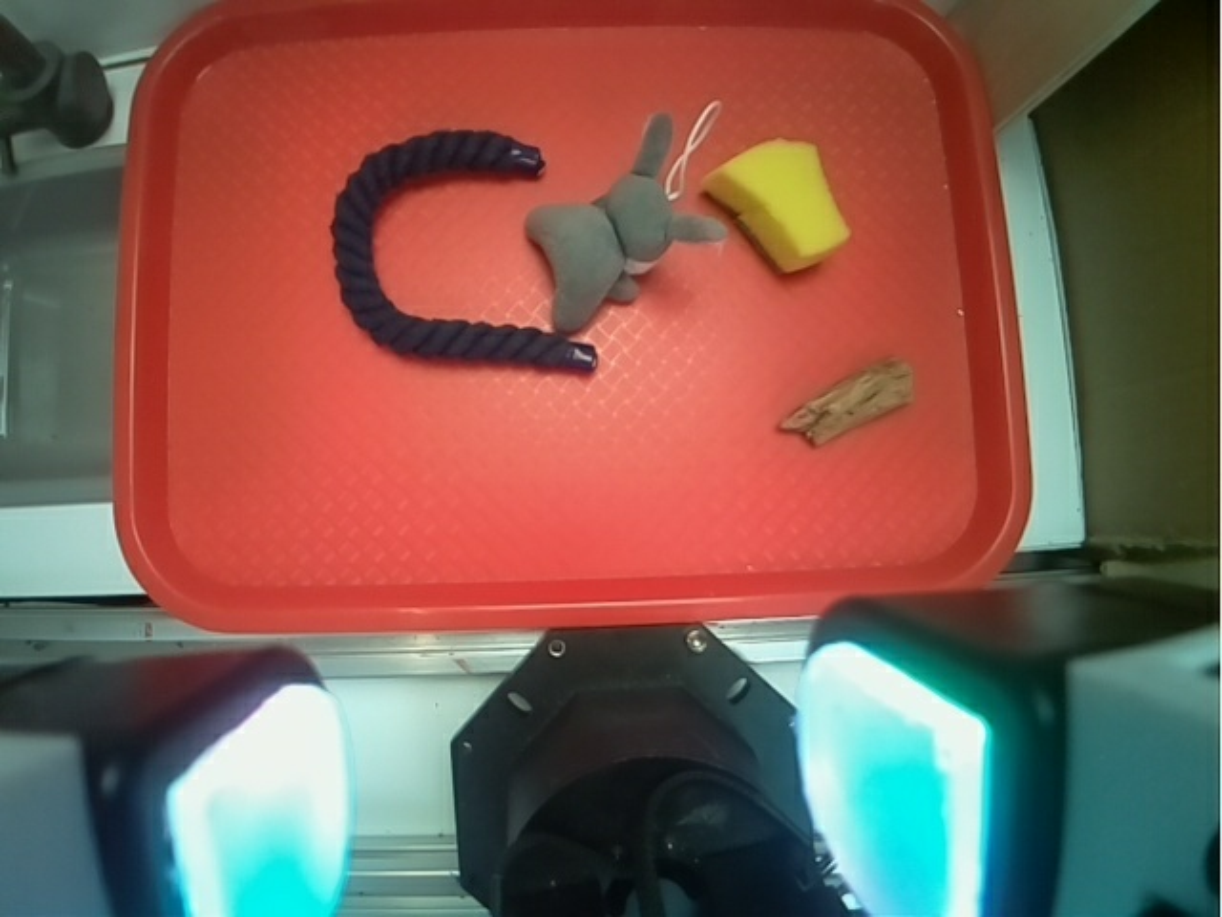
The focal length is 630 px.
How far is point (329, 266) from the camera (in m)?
0.29
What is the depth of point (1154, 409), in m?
0.26
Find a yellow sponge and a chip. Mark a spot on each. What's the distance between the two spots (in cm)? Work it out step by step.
Yellow sponge: at (778, 205), depth ≈ 26.7 cm
Chip: at (848, 404), depth ≈ 27.7 cm
Offset in the image plane ≈ 9.1 cm
Depth offset = 27.7 - 26.7 = 1.0 cm
Total distance = √(offset in the image plane² + depth offset²) = √(9.1² + 1.0²) = 9.2 cm
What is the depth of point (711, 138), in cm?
29.9
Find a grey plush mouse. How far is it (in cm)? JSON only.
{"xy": [606, 239], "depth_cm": 25.8}
